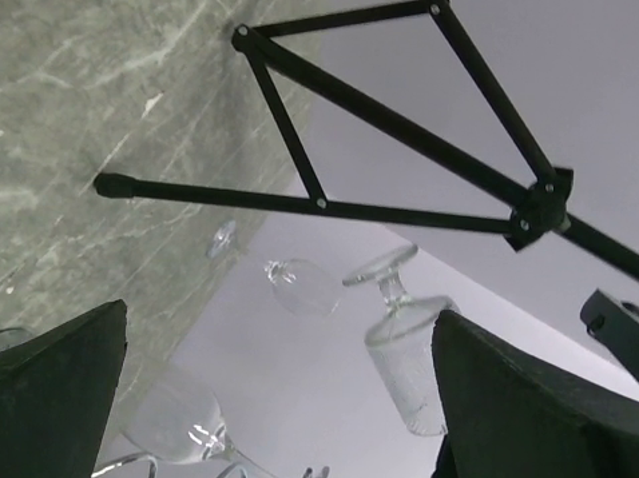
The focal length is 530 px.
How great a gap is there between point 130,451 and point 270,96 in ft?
2.43

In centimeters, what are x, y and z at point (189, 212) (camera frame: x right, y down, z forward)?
(-14.7, -2.9, 58.7)

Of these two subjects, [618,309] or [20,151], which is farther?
[618,309]

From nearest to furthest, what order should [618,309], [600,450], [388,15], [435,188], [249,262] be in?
[600,450], [388,15], [618,309], [435,188], [249,262]

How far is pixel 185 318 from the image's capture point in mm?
843

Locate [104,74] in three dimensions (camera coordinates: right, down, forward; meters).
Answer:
(-0.129, -0.099, 0.310)

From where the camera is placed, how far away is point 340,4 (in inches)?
24.45

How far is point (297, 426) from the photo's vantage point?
0.93 metres

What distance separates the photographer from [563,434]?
0.246 feet

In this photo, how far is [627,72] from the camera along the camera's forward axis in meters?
0.52

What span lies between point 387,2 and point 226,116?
223 millimetres

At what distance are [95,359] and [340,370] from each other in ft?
2.86

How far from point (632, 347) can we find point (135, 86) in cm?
45.8

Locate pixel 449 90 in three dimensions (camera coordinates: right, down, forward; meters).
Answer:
(0.159, -0.183, 0.652)

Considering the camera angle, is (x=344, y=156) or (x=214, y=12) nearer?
(x=214, y=12)

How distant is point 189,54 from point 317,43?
1.069 ft

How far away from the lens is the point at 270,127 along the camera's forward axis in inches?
27.28

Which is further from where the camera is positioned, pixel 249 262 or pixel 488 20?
pixel 249 262

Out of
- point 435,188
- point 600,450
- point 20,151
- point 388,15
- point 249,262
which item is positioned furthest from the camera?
point 249,262

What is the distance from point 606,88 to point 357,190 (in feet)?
1.65

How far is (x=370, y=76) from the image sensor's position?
70.3 centimetres

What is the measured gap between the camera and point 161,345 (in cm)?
78.8

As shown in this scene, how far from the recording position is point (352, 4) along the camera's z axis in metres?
0.61
